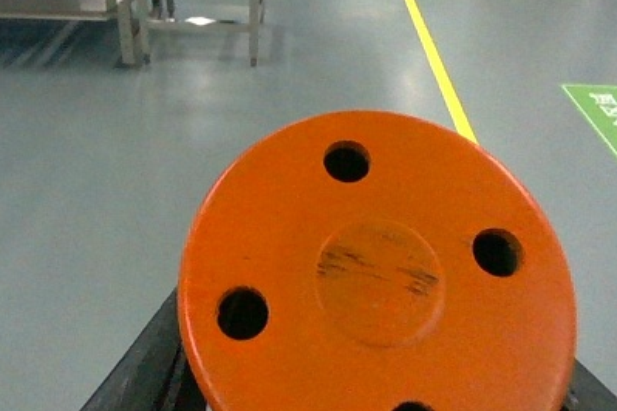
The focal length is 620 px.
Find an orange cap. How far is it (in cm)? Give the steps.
Position in the image: (378, 298)
Edge pixels: (180, 309), (574, 309)
Apparent span = 574 - 180 = 394 px
Physical span ≈ 4.5 cm
Distance = focal length · physical span / apparent span = 620 · 4.5 / 394 = 7.1 cm
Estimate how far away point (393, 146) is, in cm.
7.0
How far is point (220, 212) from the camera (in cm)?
7.2
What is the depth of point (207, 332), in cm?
6.6
